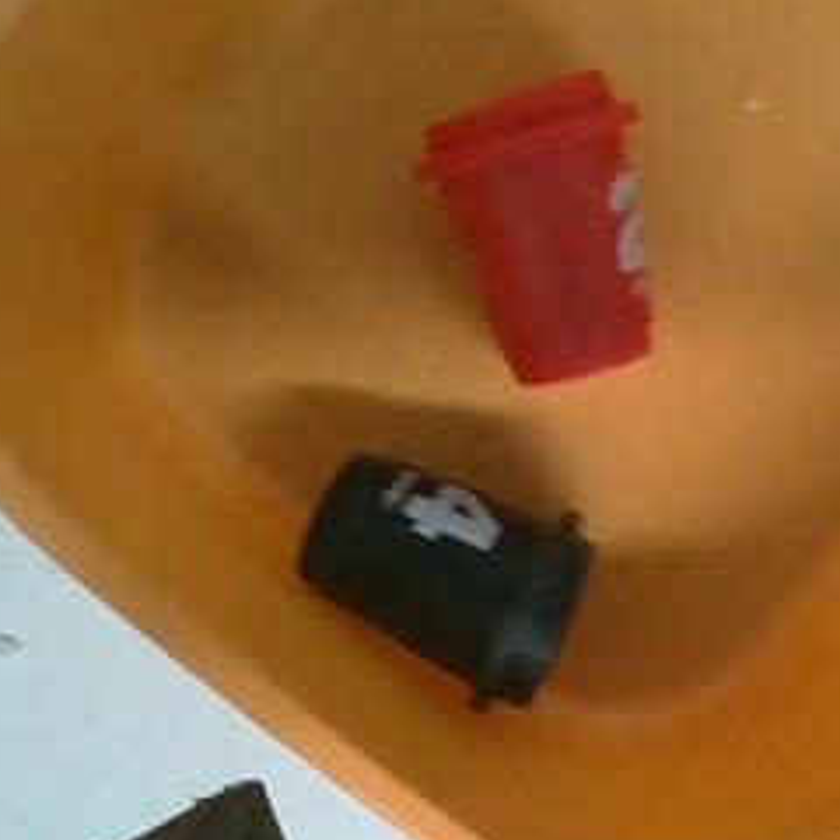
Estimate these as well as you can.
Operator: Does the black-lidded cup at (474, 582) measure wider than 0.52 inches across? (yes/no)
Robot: yes
